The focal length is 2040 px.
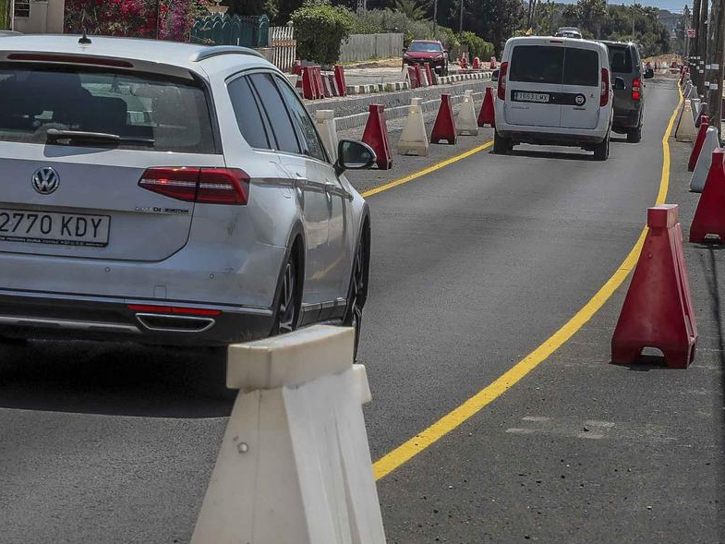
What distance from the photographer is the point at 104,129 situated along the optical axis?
9702mm

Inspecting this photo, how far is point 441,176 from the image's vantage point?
29.0 metres

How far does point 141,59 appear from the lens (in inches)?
384

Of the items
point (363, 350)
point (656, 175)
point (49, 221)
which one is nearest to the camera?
point (49, 221)

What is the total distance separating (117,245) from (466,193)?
1683cm

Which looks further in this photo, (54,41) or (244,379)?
(54,41)

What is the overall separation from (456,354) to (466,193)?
1395 cm

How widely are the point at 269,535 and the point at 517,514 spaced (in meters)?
2.77

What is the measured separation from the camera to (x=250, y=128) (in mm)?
10093

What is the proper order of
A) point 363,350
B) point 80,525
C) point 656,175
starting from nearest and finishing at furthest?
point 80,525
point 363,350
point 656,175

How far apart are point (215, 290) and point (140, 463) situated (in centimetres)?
122

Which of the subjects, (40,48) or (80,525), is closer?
(80,525)

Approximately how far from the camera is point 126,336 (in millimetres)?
9550

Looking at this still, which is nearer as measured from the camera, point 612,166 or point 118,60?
point 118,60

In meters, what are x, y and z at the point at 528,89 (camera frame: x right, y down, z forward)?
(2.84, -3.13, 34.84)

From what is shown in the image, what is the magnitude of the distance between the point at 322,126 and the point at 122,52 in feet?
60.5

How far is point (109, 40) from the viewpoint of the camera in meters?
10.5

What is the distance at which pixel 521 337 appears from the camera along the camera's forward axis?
1322cm

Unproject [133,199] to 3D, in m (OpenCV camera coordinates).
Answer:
(-1.05, -0.34, 9.47)

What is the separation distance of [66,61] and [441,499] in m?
3.10

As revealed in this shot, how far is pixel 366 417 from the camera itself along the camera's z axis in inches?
390

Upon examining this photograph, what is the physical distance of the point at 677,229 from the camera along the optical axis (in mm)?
11906

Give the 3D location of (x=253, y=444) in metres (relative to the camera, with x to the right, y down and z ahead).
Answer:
(-0.27, 0.43, 5.13)
